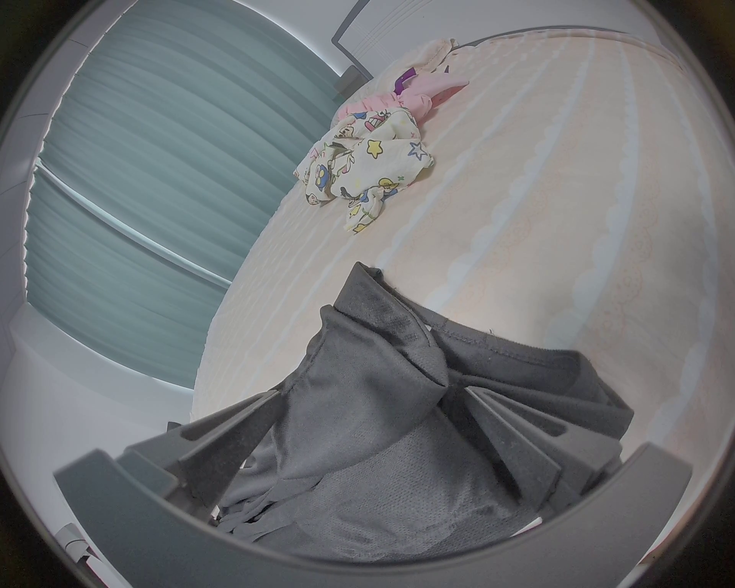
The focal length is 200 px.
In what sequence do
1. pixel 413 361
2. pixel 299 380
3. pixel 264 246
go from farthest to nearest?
pixel 264 246, pixel 299 380, pixel 413 361

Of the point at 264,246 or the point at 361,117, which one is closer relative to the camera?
the point at 361,117

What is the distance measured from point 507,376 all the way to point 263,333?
37.4 centimetres

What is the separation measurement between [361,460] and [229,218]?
65.36 inches

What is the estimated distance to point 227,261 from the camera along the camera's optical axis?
4.517 ft

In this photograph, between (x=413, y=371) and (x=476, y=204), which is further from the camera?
(x=476, y=204)

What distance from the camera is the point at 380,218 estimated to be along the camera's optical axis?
231mm

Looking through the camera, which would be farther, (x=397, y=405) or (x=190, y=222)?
(x=190, y=222)

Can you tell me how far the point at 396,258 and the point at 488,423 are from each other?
0.486 ft

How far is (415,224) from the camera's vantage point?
18.4 cm

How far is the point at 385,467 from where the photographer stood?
9.1 centimetres

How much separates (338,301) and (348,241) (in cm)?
10.5

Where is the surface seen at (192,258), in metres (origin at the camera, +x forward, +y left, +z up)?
(1.228, 1.363, 0.280)

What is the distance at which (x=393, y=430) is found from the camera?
99 millimetres

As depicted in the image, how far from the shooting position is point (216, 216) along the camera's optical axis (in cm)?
118.3

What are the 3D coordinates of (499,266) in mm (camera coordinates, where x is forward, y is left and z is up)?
(114, -86, 18)

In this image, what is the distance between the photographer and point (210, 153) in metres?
0.95

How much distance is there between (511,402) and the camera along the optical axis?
2.49 inches

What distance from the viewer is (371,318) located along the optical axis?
152 millimetres

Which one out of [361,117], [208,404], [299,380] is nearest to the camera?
[299,380]

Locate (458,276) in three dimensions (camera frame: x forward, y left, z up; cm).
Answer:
(13.3, -6.5, 1.2)

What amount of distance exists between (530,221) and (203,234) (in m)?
1.77

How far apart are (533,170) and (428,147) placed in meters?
0.17
